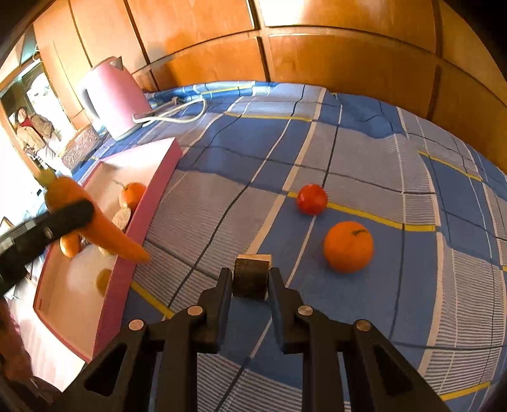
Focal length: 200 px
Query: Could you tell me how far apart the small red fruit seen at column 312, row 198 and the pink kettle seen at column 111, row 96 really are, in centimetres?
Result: Measured in 3D, the distance from the small red fruit seen at column 312, row 198 to the pink kettle seen at column 111, row 96 is 53.1 cm.
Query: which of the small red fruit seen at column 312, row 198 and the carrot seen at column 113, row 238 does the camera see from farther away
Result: Comparing how far the small red fruit seen at column 312, row 198 and the carrot seen at column 113, row 238 are from the camera, the farther is the small red fruit.
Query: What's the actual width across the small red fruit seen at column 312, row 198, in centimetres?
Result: Edge to edge, the small red fruit seen at column 312, row 198 spans 2.8 cm.
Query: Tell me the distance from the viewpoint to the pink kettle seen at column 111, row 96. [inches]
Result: In camera coordinates, the pink kettle seen at column 111, row 96 has a depth of 12.9 in.
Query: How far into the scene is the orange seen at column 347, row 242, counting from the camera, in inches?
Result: From the viewpoint of this photo, the orange seen at column 347, row 242 is 4.8 in away.
